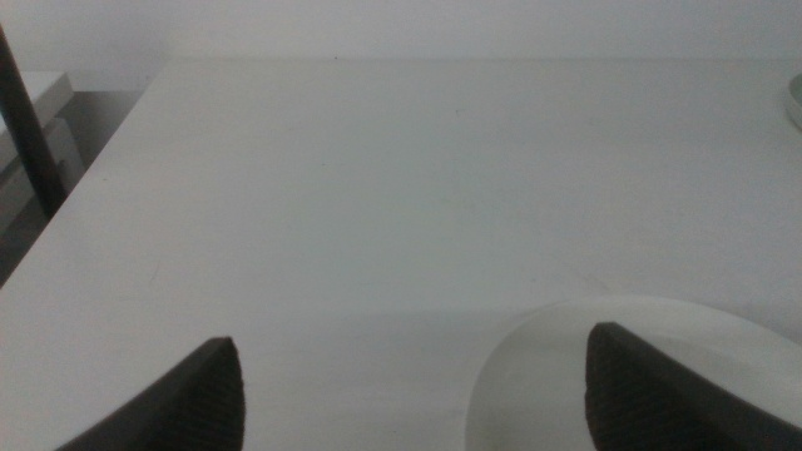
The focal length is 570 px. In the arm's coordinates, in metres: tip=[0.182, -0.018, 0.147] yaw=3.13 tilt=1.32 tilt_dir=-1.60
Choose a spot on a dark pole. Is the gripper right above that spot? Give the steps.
Dark pole: pixel (25, 125)
Going straight down, the gripper lands: below the picture
Error right in the picture ≈ -0.247 m
Error up in the picture ≈ 0.266 m
Picture right, in the arm's axes = (cos(yaw), sin(yaw)) = (cos(3.13), sin(3.13)) = (-1.000, 0.012)
Picture up, in the arm's axes = (-sin(yaw), cos(yaw)) = (-0.012, -1.000)
Move = error right × picture right + error up × picture up = -0.247 × (-1.000, 0.012) + 0.266 × (-0.012, -1.000) = (0.244, -0.269) m
New position = tip + move = (0.182, -0.018) + (0.244, -0.269) = (0.426, -0.287) m
Distance to move = √(0.244² + (-0.269)²) = 0.363 m
Lined up (within 0.02 m)? 0.363 ≥ 0.02, so no
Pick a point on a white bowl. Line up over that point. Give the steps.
White bowl: pixel (550, 363)
Going straight down, the gripper lands: below the picture
Error right in the picture ≈ 0.077 m
Error up in the picture ≈ 0.113 m
Picture right, in the arm's axes = (cos(yaw), sin(yaw)) = (cos(3.13), sin(3.13)) = (-1.000, 0.012)
Picture up, in the arm's axes = (-sin(yaw), cos(yaw)) = (-0.012, -1.000)
Move = error right × picture right + error up × picture up = 0.077 × (-1.000, 0.012) + 0.113 × (-0.012, -1.000) = (-0.078, -0.112) m
New position = tip + move = (0.182, -0.018) + (-0.078, -0.112) = (0.104, -0.130) m
Distance to move = √((-0.078)² + (-0.112)²) = 0.136 m
Already lined up (within 0.02 m)? 0.136 ≥ 0.02, so no
